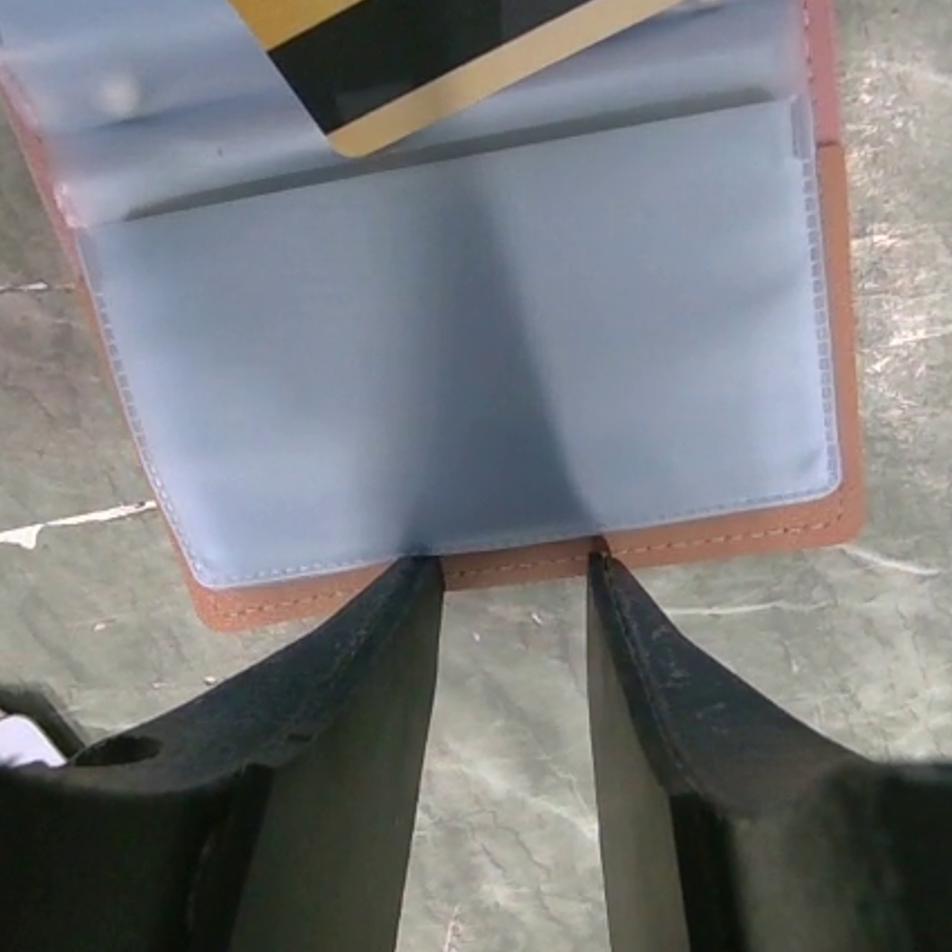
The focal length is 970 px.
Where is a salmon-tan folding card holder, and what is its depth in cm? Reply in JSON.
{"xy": [482, 341], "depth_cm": 13.1}
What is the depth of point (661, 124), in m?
0.120
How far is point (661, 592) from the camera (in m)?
0.158
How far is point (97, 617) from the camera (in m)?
0.157
